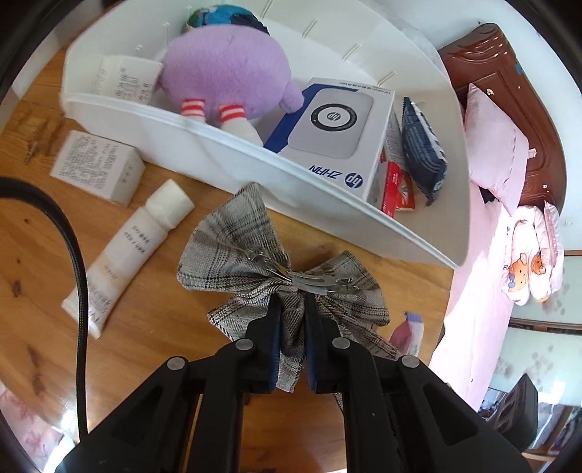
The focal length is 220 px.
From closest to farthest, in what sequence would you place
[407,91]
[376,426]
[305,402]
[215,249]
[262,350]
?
[376,426]
[262,350]
[215,249]
[305,402]
[407,91]

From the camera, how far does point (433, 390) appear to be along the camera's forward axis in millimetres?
47

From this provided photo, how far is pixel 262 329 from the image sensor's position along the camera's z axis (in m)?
0.084

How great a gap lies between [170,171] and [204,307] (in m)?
0.107

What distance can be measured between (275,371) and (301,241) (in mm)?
131

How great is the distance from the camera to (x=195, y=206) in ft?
0.508

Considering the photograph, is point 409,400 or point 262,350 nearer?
point 409,400

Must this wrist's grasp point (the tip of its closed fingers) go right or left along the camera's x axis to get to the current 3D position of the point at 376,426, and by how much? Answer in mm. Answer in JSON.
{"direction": "right", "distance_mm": 21}

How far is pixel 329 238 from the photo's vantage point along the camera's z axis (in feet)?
0.647

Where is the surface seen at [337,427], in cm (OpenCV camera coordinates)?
(5.1, 20.2, 18.0)

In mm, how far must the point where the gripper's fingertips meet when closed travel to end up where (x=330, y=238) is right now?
86

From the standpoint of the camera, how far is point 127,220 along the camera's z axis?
135 mm

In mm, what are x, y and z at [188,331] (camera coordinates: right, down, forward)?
(-75, 65, 143)

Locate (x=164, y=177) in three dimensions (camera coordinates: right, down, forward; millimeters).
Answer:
(-97, -51, 147)

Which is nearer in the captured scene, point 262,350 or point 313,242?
point 262,350

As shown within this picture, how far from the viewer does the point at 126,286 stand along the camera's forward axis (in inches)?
5.10

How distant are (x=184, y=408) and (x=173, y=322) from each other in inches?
4.27

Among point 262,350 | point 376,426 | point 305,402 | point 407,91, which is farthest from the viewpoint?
point 407,91

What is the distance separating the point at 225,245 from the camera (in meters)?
0.119

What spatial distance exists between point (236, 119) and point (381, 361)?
14.5 cm

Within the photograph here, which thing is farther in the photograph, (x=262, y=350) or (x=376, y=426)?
(x=262, y=350)

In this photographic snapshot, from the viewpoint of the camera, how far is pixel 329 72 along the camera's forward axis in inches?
8.77

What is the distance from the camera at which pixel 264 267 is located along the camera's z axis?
121 mm

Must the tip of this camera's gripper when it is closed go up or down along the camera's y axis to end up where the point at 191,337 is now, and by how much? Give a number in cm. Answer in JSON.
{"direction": "down", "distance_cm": 3.5}

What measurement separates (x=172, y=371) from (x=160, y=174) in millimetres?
144

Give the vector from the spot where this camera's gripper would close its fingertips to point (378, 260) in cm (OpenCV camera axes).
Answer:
(9.0, -1.7, 8.7)

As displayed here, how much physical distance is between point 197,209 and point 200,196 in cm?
1.0
